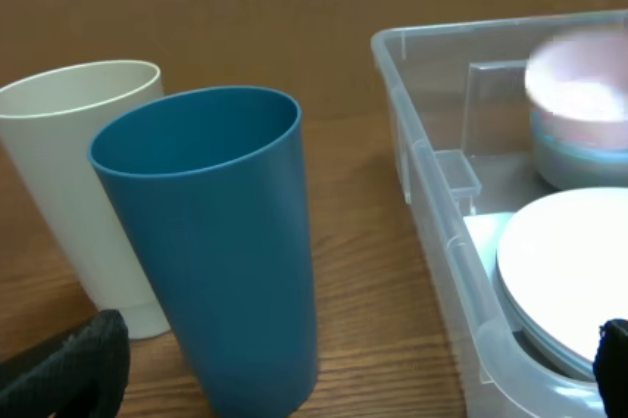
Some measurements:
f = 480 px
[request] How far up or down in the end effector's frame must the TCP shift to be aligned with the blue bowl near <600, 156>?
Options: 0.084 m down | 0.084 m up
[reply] 0.084 m down
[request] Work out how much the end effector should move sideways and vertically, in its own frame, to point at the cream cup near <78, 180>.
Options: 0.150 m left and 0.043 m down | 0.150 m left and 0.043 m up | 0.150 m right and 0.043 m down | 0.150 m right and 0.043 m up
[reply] 0.150 m left and 0.043 m down
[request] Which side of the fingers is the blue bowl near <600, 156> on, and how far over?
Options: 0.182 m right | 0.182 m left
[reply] 0.182 m right
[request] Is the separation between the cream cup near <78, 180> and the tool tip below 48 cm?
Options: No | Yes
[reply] Yes
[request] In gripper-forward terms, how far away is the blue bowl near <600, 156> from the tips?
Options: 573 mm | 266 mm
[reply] 266 mm
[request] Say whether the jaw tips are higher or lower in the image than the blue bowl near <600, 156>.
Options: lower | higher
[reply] lower
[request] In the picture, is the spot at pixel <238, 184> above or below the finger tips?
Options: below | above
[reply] above
